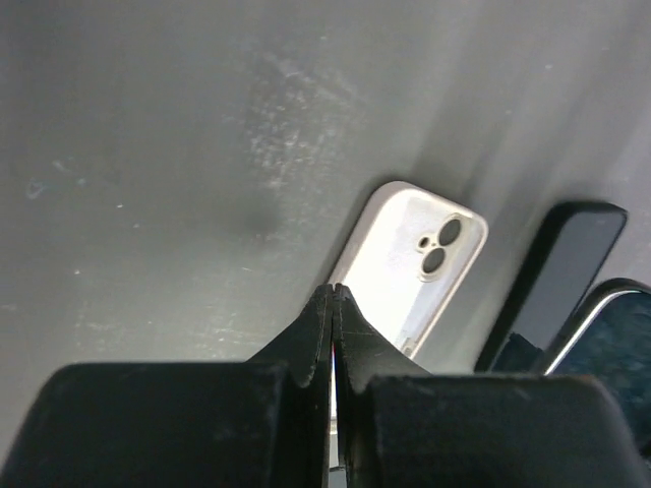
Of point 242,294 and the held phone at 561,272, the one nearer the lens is point 242,294.
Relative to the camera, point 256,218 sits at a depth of 0.159 metres.
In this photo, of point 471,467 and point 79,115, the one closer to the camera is point 471,467.
